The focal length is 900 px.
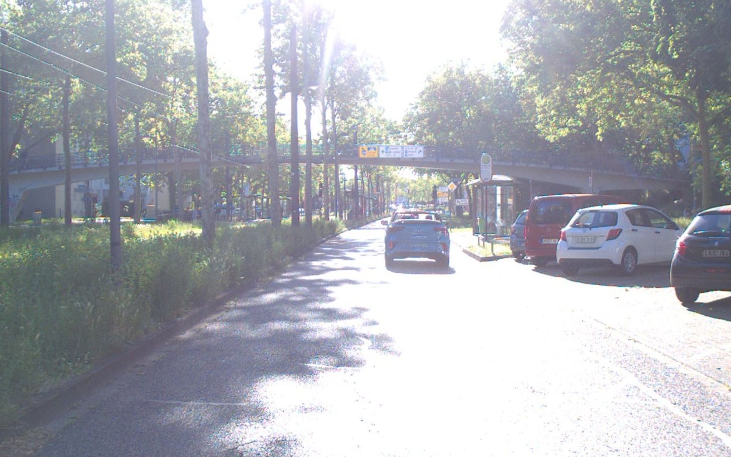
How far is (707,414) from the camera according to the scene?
7.00 m

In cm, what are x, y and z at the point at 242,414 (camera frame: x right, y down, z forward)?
(-93, 134, 686)

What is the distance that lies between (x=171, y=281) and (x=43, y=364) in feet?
14.4

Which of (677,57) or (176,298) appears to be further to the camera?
(677,57)

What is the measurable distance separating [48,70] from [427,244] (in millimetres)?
26313

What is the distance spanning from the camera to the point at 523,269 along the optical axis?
23.1 meters

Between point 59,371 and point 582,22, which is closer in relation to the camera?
point 59,371

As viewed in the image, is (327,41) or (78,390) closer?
(78,390)

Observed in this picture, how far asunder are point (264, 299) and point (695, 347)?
24.6 ft

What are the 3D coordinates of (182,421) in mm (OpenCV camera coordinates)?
(-1326, 1331, 6594)

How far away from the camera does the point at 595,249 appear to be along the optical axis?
64.0 ft

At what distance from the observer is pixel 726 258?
13.3 metres

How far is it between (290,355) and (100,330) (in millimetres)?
2000

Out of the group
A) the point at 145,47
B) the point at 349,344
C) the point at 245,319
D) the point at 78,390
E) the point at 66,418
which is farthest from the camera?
the point at 145,47

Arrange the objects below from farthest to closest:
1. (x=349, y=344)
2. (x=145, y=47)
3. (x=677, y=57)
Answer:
(x=145, y=47)
(x=677, y=57)
(x=349, y=344)

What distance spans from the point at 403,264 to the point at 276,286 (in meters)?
8.42

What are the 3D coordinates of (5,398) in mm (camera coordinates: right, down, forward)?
(-2326, 1050, 5915)

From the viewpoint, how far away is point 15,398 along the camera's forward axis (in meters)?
6.02

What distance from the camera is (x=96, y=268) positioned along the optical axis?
39.1 feet

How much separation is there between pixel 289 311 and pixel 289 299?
181 cm

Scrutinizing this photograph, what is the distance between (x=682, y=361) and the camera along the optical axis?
9.36m

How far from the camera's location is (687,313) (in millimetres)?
12854

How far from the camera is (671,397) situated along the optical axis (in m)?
7.57
